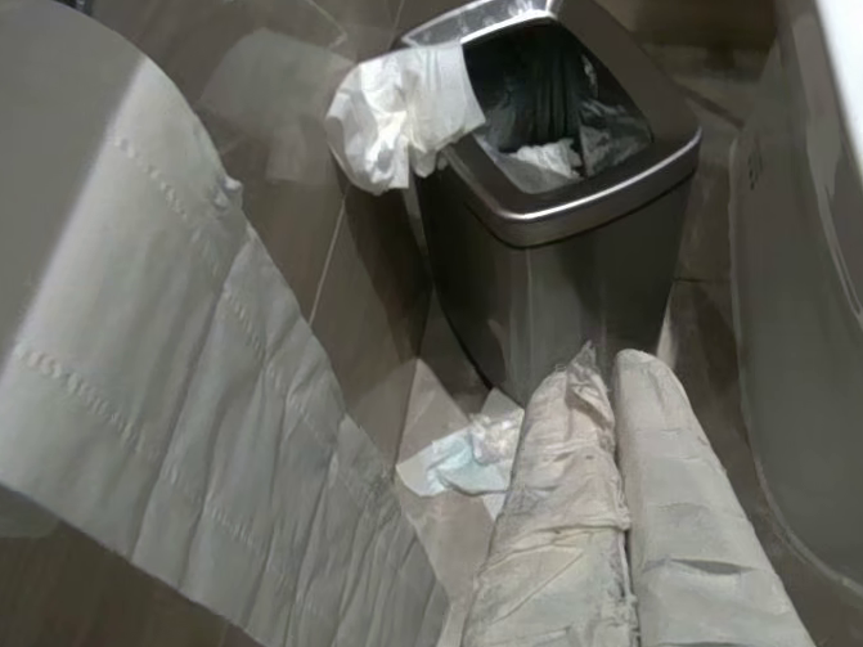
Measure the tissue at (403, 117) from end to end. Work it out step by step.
Physical span ≈ 10.8 cm
Edges: (329, 143), (474, 94)
Apparent span = √((474 - 329)² + (143 - 94)²) = 153 px
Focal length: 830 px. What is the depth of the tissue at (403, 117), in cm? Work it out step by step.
Distance = focal length × physical span / apparent span = 830 × 10.8 / 153 = 58.6 cm
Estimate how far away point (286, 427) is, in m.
0.286
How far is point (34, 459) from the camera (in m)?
0.162
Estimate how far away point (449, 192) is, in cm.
62.3
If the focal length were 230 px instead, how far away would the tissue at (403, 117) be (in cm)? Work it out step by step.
Distance = focal length × physical span / apparent span = 230 × 10.8 / 153 = 16.2 cm
